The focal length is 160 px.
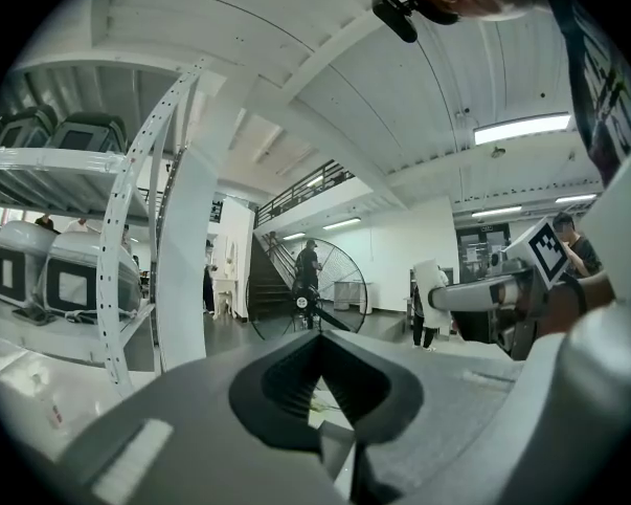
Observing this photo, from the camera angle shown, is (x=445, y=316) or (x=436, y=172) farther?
(x=436, y=172)

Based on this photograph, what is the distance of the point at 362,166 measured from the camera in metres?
1.855

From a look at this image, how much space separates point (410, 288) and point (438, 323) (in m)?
3.433

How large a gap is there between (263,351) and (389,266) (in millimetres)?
3700

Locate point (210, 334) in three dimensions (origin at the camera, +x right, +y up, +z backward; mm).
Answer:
(-1554, -1220, -1944)

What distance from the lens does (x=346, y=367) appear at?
0.076 m

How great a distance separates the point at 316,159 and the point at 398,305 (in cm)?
537.8

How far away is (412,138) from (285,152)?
507.4 centimetres

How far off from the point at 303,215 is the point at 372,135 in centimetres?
237.8

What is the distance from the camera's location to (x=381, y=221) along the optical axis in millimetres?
3566

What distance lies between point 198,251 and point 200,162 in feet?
1.559

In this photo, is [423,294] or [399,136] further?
[399,136]

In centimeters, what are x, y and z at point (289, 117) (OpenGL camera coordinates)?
(-24.6, 124.2, -118.5)

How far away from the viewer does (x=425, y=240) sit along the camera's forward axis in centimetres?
286.4

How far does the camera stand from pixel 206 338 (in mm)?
1788

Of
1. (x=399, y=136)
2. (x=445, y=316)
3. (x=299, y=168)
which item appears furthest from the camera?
(x=299, y=168)

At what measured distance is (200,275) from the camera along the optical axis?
677mm

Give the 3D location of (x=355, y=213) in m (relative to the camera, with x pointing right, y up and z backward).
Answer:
(1.020, 1.011, -3.912)

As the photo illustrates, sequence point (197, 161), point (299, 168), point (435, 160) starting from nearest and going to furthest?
point (197, 161), point (435, 160), point (299, 168)

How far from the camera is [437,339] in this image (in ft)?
6.903

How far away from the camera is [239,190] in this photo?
19.680ft

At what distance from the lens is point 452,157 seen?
1.554 m

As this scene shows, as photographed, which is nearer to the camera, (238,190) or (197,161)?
(197,161)
